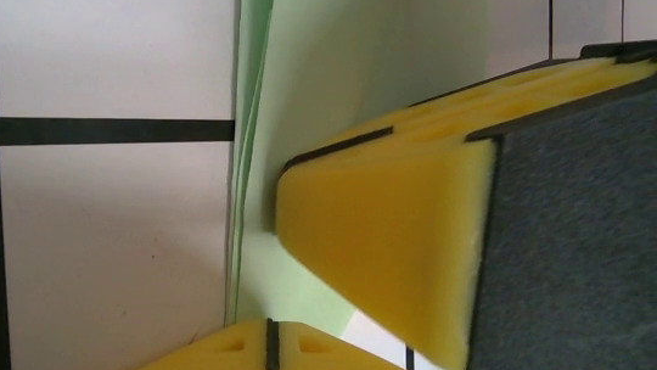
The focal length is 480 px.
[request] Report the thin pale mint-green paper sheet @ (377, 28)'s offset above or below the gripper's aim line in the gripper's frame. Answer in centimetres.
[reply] Up: 5.1cm
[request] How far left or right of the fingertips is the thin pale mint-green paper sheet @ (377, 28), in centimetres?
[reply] Right: 2.6cm
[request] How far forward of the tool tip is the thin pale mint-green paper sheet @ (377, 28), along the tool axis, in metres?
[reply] 0.051m
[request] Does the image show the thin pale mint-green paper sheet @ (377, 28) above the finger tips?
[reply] Yes
